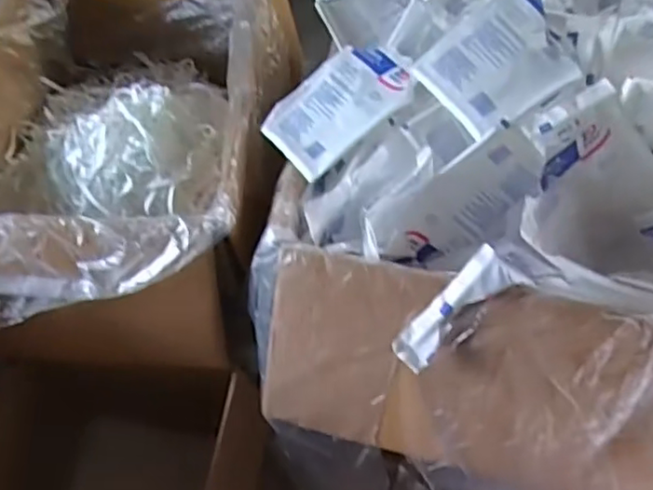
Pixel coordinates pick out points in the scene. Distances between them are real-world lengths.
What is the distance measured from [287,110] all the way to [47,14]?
0.51 m

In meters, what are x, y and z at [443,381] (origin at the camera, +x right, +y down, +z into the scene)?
(0.112, 0.131, 0.603)

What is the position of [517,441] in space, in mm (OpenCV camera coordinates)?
(183, 188, 605)

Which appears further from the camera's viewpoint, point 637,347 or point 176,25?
point 176,25

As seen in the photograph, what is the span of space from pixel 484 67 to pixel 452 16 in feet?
0.34

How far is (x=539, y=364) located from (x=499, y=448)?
9.8 cm

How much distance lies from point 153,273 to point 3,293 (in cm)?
18.5

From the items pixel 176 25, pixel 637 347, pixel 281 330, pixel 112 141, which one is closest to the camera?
pixel 637 347

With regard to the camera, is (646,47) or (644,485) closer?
(644,485)

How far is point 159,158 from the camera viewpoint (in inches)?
30.73

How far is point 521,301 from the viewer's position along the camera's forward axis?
57.1 cm

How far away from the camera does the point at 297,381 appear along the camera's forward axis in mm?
642

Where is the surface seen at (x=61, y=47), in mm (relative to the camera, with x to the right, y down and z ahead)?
(-437, -325, 1012)

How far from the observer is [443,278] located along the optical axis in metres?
0.59

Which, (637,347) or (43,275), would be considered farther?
(43,275)

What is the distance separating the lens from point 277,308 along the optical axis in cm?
62.9

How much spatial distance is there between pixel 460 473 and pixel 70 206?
1.918 feet

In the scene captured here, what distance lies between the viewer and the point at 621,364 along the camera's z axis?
562 millimetres

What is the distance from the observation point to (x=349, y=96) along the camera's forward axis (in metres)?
0.71

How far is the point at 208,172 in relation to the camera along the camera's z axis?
0.83m

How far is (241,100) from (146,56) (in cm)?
42.5

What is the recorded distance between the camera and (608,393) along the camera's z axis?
0.57 meters

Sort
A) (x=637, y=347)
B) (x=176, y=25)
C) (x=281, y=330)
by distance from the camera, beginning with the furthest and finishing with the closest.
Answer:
(x=176, y=25) > (x=281, y=330) > (x=637, y=347)
